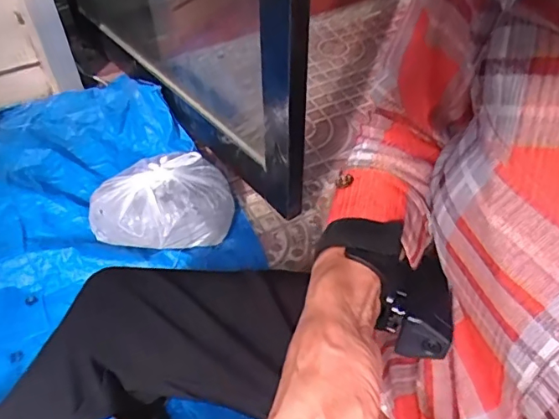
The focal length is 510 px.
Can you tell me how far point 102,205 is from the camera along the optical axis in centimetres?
95.5

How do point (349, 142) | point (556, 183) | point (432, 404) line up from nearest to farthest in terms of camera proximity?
point (556, 183), point (432, 404), point (349, 142)

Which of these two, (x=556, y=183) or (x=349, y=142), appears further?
(x=349, y=142)

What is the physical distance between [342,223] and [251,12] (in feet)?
4.73

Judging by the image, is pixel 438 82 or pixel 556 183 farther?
pixel 438 82

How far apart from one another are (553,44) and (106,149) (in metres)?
1.11

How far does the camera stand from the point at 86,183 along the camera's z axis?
109.0cm

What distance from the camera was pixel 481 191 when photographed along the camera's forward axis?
0.23m

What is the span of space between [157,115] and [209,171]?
0.22m

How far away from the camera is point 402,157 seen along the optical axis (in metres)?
0.37

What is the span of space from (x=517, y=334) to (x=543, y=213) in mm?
53

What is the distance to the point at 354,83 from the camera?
1424 mm

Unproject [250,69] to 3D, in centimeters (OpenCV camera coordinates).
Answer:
(-8.3, -39.2, 142.8)

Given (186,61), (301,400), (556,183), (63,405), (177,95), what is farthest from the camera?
(186,61)

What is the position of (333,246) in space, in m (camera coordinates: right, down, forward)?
(0.033, 0.023, 0.316)

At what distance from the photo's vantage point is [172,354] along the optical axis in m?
0.52

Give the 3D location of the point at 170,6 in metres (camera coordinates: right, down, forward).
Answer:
(-0.328, -0.611, 1.525)

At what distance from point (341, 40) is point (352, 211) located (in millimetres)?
1346

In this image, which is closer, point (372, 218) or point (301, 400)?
point (301, 400)

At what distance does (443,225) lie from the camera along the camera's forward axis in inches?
10.16

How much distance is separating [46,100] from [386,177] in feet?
3.64

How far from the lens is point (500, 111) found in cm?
21.8

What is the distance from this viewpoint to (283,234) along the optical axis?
1026 mm
